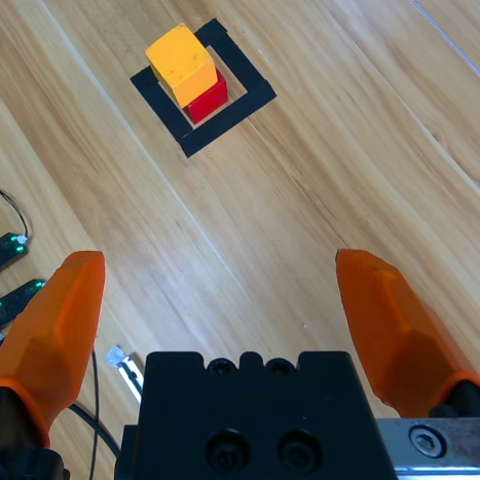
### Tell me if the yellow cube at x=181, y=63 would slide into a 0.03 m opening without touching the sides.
nope

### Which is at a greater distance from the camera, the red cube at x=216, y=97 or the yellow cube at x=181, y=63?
red cube

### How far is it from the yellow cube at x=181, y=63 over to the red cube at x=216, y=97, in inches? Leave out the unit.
2.2

